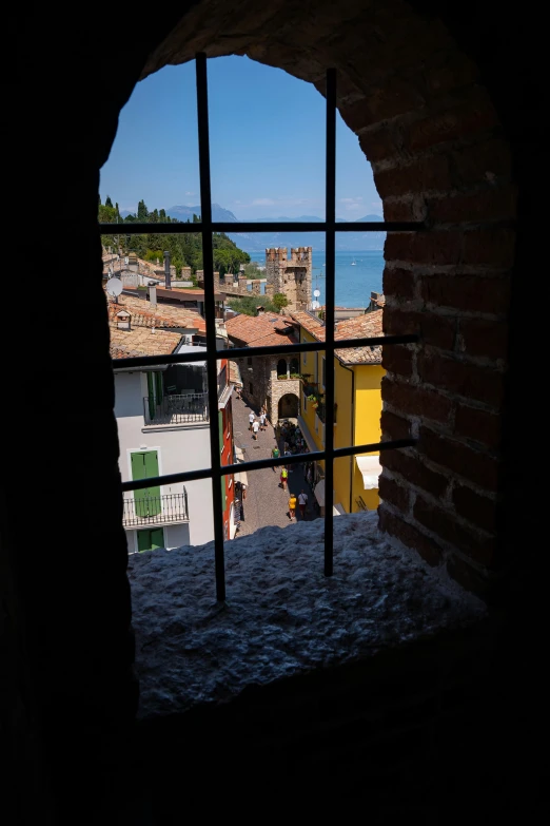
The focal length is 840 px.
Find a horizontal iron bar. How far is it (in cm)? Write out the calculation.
Location: (260, 227)
Opposite edges: (99, 227), (425, 227)
Apparent size = 425 - 99 = 326 px
Real size ≈ 71.9 cm
Distance = focal length * real size / apparent size = 840 * 71.9 / 326 = 185.3 cm
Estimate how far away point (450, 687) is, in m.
2.007
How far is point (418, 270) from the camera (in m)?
2.091
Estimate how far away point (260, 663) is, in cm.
181.7
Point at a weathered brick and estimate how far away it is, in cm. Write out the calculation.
Location: (467, 292)
Opposite edges: (420, 287), (509, 298)
Apparent size = sqrt((509 - 420)^2 + (298 - 287)^2) = 90 px
Real size ≈ 20.4 cm
Distance = focal length * real size / apparent size = 840 * 20.4 / 90 = 190.4 cm
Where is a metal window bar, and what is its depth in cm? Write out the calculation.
Location: (210, 320)
Opposite edges: (205, 58), (222, 598)
Apparent size = sqrt((222 - 205)^2 + (598 - 58)^2) = 540 px
Real size ≈ 119.8 cm
Distance = focal length * real size / apparent size = 840 * 119.8 / 540 = 186.4 cm
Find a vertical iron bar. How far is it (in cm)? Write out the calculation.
Location: (212, 323)
Opposite edges: (203, 53), (220, 601)
Apparent size = sqrt((220 - 203)^2 + (601 - 53)^2) = 548 px
Real size ≈ 119.5 cm
Distance = focal length * real size / apparent size = 840 * 119.5 / 548 = 183.2 cm
